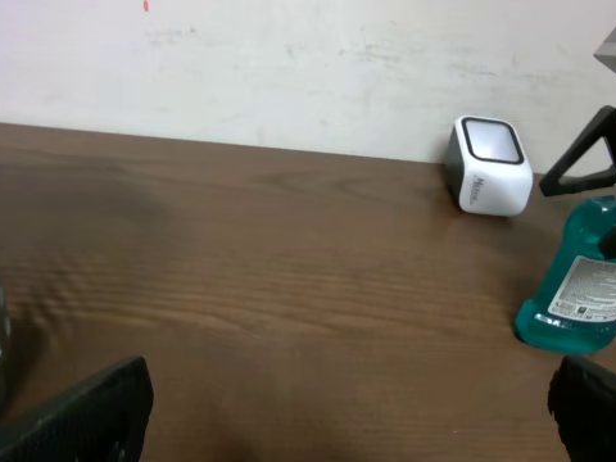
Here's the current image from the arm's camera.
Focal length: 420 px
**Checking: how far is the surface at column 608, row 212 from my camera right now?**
0.259 m from the camera.

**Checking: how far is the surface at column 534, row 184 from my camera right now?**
0.595 m from the camera.

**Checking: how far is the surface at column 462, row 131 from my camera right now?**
0.512 m from the camera.

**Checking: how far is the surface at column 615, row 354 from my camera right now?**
0.327 m from the camera.

